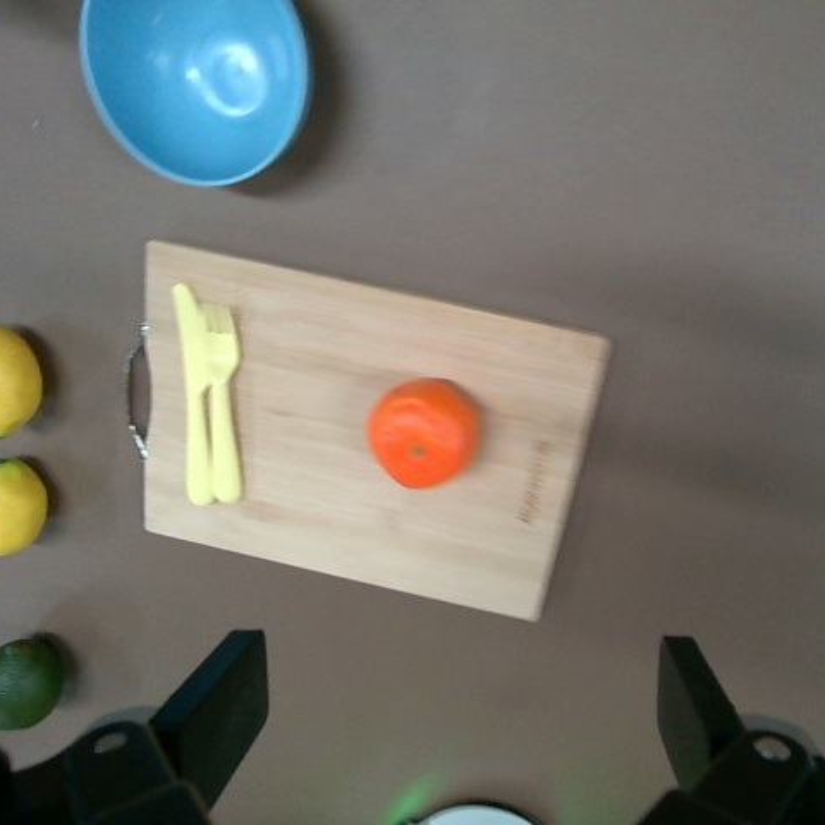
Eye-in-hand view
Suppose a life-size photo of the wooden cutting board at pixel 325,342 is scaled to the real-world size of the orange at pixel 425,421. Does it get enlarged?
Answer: no
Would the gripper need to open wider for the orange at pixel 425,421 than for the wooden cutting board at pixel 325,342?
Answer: no
